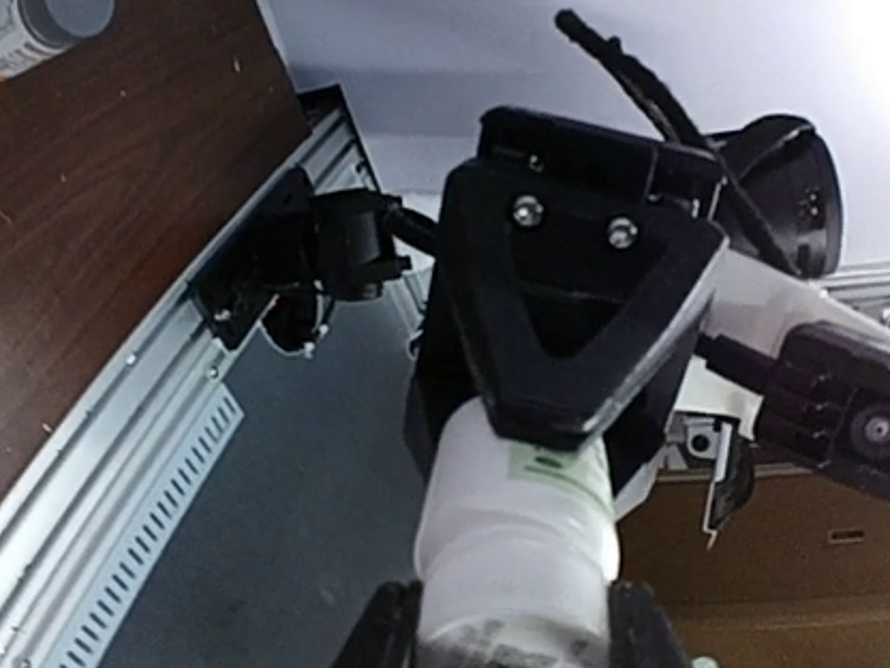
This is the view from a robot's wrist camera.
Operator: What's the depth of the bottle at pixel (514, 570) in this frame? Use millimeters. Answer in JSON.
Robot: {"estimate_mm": 81}
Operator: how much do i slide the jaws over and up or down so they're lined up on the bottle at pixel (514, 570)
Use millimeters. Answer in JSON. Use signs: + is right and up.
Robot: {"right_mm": 0, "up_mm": 17}
